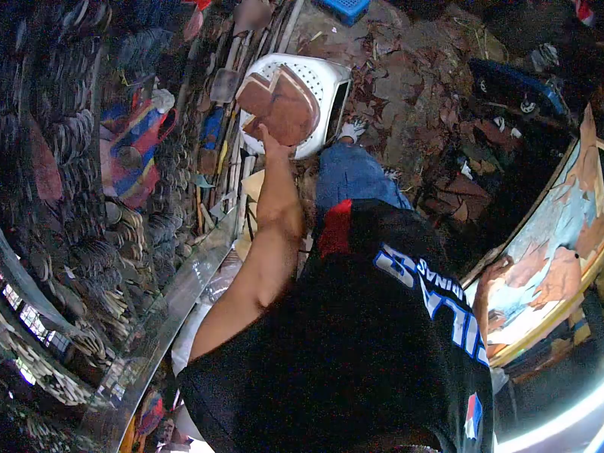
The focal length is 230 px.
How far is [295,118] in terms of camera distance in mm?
592

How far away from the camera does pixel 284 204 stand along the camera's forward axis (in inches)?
15.82

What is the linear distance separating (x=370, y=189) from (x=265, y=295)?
0.39 metres

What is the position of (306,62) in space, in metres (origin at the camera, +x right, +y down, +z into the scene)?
(0.007, -0.468, 0.542)

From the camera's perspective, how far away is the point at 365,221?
40.4cm

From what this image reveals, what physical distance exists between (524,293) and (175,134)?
5.572ft

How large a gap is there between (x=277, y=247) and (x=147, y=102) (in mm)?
815

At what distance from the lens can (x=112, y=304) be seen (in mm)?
640

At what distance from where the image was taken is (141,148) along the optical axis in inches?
27.53

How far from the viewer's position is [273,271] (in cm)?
25.2

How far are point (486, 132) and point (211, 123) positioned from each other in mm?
1409

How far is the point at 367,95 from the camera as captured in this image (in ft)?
3.43

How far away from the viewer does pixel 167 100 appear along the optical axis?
72.5 centimetres

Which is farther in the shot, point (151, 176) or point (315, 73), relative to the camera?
point (151, 176)

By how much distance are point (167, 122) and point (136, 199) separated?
0.35 meters

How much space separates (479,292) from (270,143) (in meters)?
0.68

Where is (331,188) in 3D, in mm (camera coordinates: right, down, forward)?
(76, -100, 596)

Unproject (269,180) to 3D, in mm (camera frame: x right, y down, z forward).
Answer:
(-68, -95, 470)

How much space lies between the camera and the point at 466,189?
850 mm
